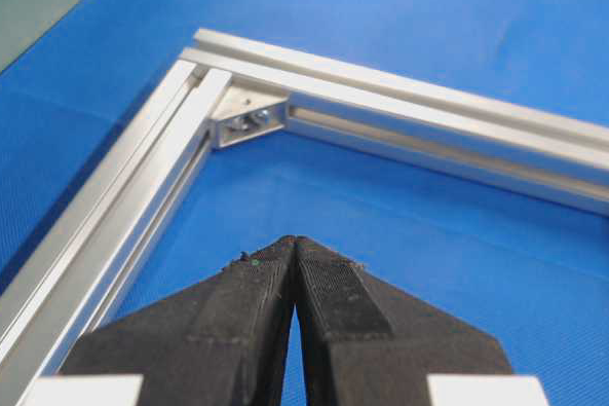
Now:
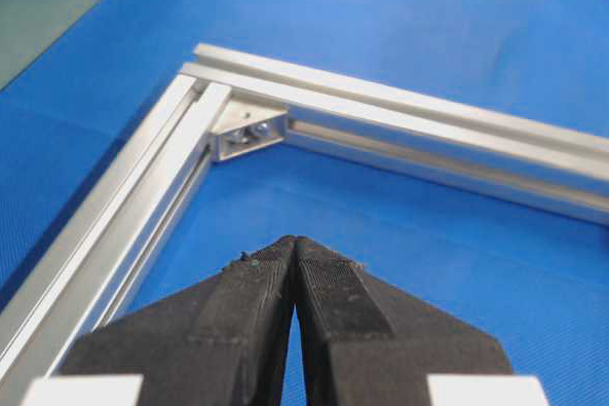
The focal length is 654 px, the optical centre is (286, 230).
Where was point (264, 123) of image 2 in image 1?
[264, 110]
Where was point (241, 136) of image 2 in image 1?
[242, 122]
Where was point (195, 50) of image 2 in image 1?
[195, 35]
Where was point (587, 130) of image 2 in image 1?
[588, 120]
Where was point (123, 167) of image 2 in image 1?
[123, 151]
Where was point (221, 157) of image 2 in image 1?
[221, 144]
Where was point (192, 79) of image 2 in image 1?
[192, 65]
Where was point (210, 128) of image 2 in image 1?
[210, 115]
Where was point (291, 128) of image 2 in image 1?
[291, 115]
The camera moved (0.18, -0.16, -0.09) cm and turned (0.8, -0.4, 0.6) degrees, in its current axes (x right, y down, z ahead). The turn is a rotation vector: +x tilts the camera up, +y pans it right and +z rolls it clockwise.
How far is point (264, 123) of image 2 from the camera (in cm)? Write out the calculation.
Same point in image 1: (264, 110)
Lens distortion: small
Corrected for the turn = (264, 110) rotated by (-0.8, 0.4, -0.6) degrees = (267, 120)
Shift in x = 267 − 264 = 3 px, too small to triangulate
Estimated depth ≈ 31.5 cm
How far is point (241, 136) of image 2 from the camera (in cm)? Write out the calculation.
Same point in image 1: (242, 122)
Lens distortion: small
Corrected for the turn = (242, 122) rotated by (-0.8, 0.4, -0.6) degrees = (246, 132)
Shift in x = 246 − 241 = 5 px, too small to triangulate
Estimated depth ≈ 31.6 cm
